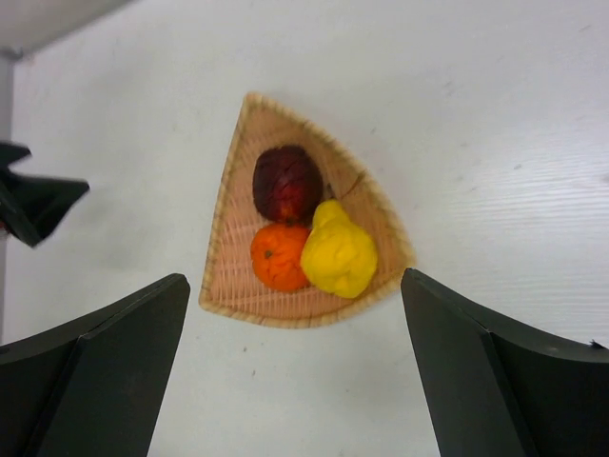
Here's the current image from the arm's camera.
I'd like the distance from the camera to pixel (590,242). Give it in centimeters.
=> about 28.1 centimeters
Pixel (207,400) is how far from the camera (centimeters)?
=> about 43.7 centimeters
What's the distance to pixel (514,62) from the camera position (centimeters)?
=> about 31.2 centimeters
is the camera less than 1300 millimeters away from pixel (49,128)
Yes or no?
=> yes
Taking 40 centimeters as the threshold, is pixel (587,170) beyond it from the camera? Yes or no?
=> no
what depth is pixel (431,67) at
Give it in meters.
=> about 0.343 meters
